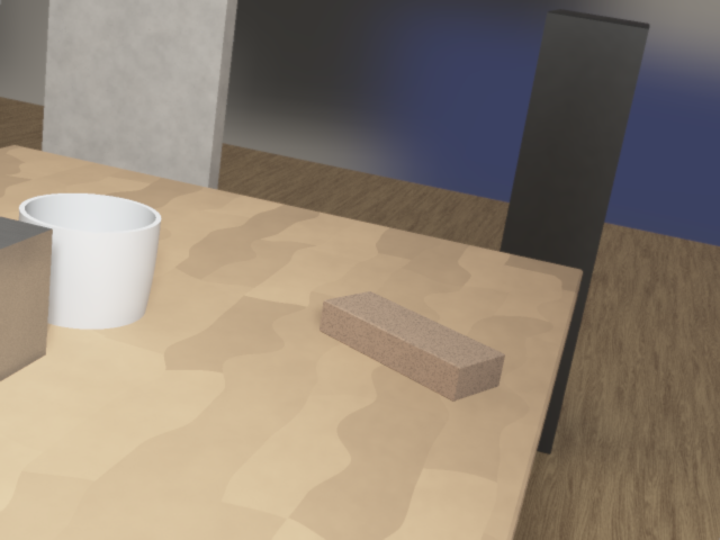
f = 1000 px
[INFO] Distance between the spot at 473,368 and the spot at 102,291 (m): 0.24
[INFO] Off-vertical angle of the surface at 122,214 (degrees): 1
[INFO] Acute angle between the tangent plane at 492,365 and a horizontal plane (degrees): 89
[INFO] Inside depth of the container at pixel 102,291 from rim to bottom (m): 0.06
